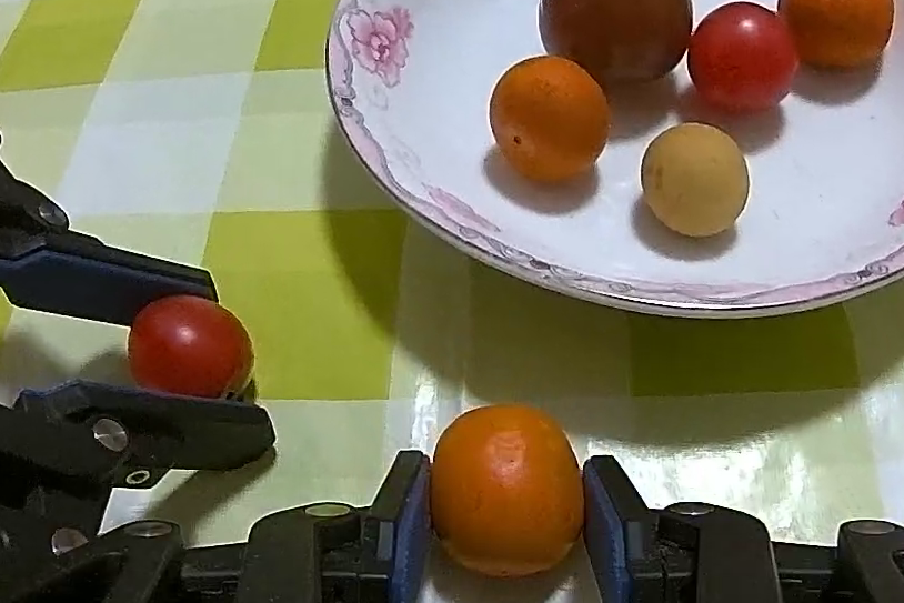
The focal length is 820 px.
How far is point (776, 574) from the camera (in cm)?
8.3
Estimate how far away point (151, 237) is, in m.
0.21
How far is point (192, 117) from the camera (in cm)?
23.7
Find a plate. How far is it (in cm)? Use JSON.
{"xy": [842, 205], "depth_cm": 19.9}
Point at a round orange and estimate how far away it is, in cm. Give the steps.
Pixel: (506, 503)
Opposite edges: (506, 404), (506, 578)
Apparent size = 578 − 404 = 174 px
True size ≈ 3.0 cm
Depth = focal length × true size / apparent size = 820 × 3.0 / 174 = 14.1 cm
